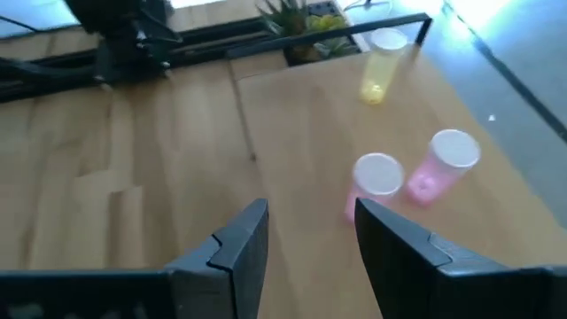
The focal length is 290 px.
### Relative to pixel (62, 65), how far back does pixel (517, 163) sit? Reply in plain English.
by 34 inches

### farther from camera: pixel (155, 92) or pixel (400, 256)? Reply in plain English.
It would be pixel (155, 92).

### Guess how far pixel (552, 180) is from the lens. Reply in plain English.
That's 52 inches.

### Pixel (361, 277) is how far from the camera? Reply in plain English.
It's about 7 inches away.

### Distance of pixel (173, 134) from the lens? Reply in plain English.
Somewhere near 17 inches.

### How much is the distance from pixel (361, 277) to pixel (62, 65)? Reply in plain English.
Straight line: 23 inches.

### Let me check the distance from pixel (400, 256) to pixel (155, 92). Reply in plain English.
Straight line: 19 inches.

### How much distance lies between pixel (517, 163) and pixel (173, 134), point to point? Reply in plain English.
They're about 62 inches apart.

